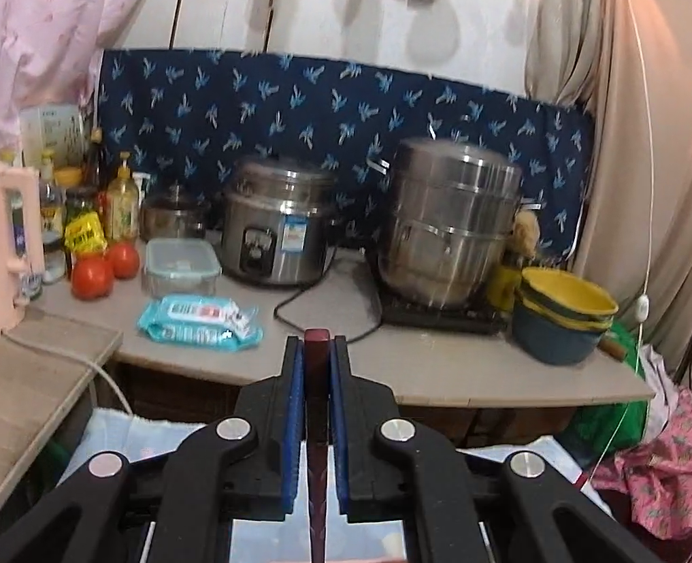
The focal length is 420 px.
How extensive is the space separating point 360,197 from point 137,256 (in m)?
0.61

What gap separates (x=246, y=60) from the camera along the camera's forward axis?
0.95 m

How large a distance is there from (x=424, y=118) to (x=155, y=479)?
1104 mm

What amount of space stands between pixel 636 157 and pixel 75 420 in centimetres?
139.3

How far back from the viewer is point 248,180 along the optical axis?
82.5cm

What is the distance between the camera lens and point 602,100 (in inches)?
37.22

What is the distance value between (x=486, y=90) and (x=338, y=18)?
46.6 centimetres

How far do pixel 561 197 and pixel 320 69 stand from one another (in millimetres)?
749

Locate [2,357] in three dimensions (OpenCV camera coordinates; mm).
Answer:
(-467, 121, 427)

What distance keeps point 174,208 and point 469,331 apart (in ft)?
2.46

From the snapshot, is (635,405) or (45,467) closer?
(45,467)

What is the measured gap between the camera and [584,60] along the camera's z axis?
0.96 meters

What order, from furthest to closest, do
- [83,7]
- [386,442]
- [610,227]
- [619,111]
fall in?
[610,227] > [619,111] > [83,7] > [386,442]

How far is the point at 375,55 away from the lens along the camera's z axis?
1069 millimetres

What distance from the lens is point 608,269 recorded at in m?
1.07

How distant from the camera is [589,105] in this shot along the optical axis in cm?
102.9

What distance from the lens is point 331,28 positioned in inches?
40.55

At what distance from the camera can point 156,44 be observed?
99.1 centimetres

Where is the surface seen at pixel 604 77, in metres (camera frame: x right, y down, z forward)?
(0.752, -0.549, 0.921)

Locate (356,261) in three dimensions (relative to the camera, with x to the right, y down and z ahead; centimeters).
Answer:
(3.1, -5.7, 117.7)

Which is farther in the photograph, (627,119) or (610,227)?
(610,227)

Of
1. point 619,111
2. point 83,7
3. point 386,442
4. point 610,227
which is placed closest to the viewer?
point 386,442
